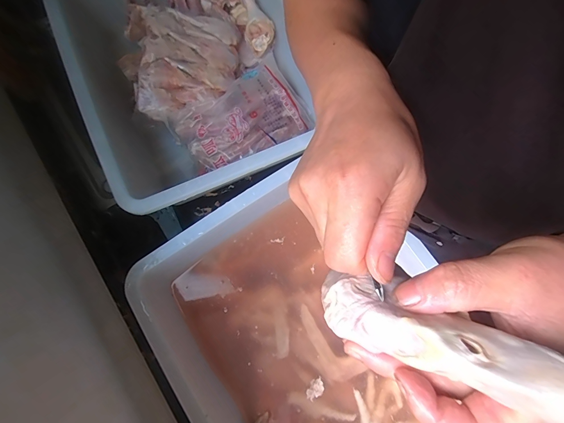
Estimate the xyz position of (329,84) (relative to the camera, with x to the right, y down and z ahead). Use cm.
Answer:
(3.2, -8.6, 21.8)

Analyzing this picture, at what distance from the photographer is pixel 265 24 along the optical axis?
619mm

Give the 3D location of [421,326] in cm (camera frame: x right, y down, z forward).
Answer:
(6.6, 5.4, 14.9)

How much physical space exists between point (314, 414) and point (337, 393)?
4.7cm

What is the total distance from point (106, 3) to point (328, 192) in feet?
2.214

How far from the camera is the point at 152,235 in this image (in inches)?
25.43

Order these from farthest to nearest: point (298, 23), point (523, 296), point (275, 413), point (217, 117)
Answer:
point (217, 117) → point (275, 413) → point (298, 23) → point (523, 296)

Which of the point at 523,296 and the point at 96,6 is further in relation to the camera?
the point at 96,6

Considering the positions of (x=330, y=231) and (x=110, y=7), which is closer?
(x=330, y=231)

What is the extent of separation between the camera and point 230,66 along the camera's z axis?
1.988ft

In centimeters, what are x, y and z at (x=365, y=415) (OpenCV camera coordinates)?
(13.2, 31.9, 50.1)

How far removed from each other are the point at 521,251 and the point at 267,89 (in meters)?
0.524

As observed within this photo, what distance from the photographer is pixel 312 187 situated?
179 millimetres

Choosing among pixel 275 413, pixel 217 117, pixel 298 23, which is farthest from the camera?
pixel 217 117

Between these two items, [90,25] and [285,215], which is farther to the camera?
[90,25]

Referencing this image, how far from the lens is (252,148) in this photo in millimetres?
583

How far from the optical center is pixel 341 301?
0.575 feet

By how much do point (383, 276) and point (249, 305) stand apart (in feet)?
1.308

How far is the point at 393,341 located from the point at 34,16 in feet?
3.078

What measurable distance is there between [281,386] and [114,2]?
2.459ft

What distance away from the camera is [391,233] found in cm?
17.0

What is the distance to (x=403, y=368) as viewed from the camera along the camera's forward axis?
16.2 centimetres

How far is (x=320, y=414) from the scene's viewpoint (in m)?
0.504
